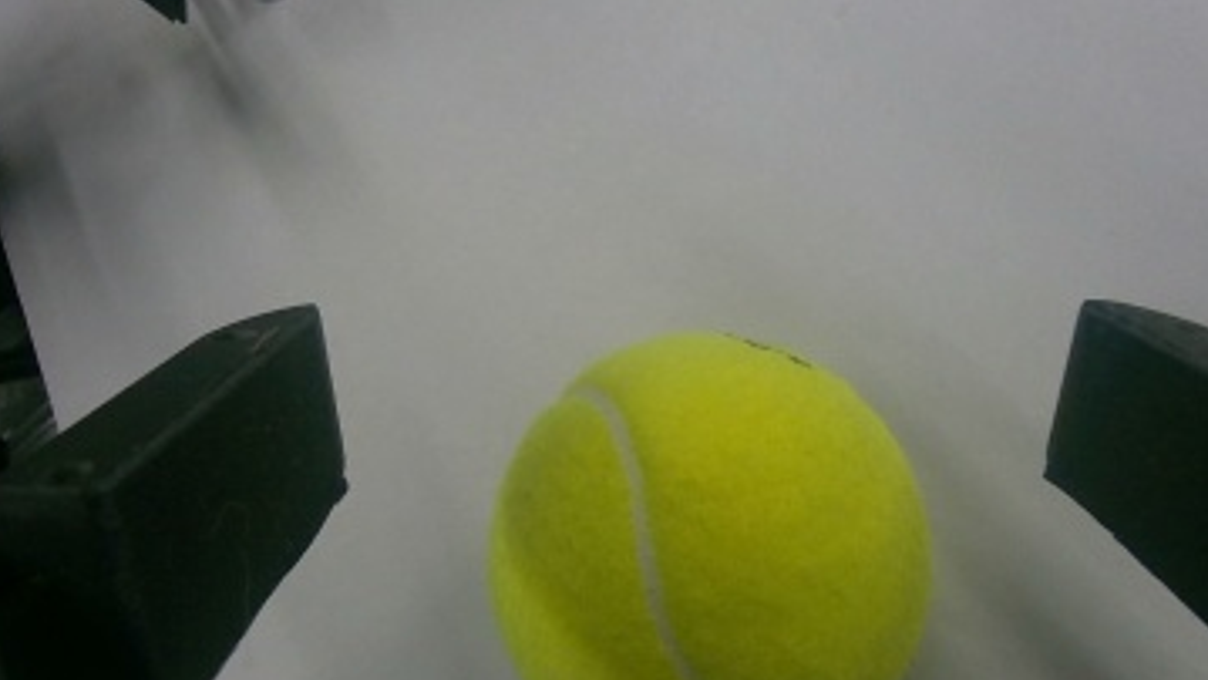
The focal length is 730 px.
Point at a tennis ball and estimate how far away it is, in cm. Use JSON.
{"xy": [708, 550], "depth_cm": 8.6}
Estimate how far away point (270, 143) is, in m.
0.247
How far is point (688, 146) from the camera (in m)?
0.184
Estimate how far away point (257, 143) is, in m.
0.249
